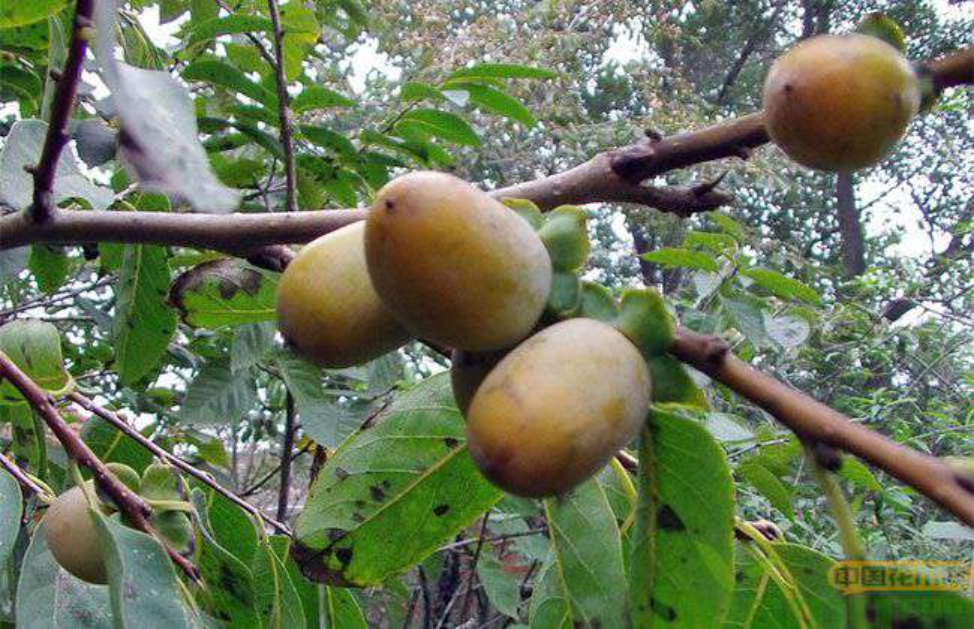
How wide should I open the fingers to get around the yellow ripe fruit at (456, 262) in centimeters?
3.8 cm
In this image, is the green leaf at (393, 491) narrower than 2 cm?
No
camera to the green leaf at (393, 491) distance pls
(Unit: centimeters)
34.7 cm
Estimate depth: the green sepal at (645, 321). (Unit: centimeters)
28.3 cm
How wide is the tree branch at (173, 459) where the fingers would close on it in centimeters?
0.3 cm
